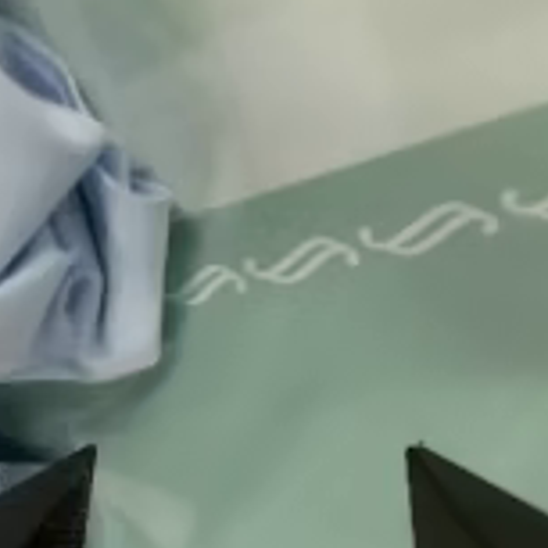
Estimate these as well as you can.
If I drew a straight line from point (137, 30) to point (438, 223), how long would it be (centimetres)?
approx. 9.7 centimetres
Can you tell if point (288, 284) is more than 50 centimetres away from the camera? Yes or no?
no
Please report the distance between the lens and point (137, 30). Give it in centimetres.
approx. 22.2 centimetres
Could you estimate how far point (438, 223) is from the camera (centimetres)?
approx. 18.9 centimetres
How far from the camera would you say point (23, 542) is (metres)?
approx. 0.142 metres
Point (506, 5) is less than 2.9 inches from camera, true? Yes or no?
no
